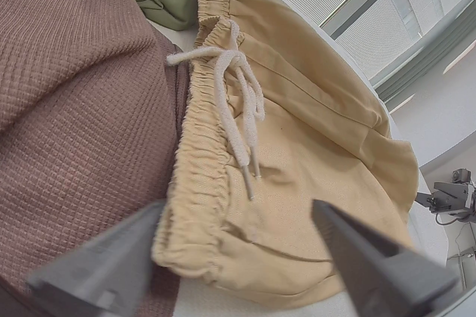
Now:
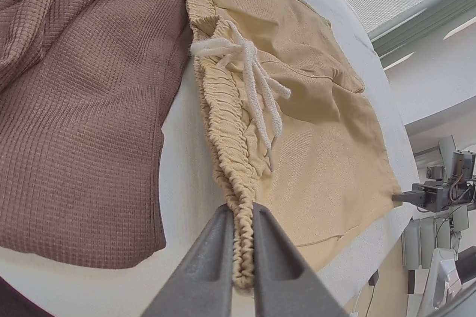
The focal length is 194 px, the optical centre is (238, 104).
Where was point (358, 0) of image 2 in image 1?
[354, 51]
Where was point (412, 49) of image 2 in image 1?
[412, 90]
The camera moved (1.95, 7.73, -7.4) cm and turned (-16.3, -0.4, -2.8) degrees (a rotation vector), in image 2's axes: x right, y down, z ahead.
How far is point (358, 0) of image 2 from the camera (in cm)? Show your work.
Same point in image 1: (354, 51)
Lens distortion: too large to triangulate
Estimated depth ≈ 132.0 cm
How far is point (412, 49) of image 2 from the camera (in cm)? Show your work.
Same point in image 1: (412, 90)
Lens distortion: too large to triangulate
Estimated depth ≈ 153.7 cm
